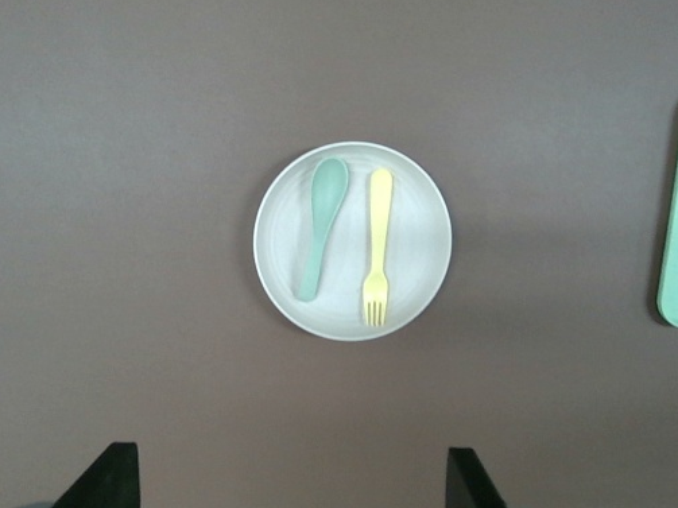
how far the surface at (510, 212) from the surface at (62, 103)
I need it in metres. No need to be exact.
0.46
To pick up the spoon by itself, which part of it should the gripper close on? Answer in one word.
Handle
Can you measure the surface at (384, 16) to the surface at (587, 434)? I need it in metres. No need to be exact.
0.51
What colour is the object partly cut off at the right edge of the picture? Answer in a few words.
Light mint green
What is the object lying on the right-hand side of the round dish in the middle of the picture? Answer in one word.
Fork
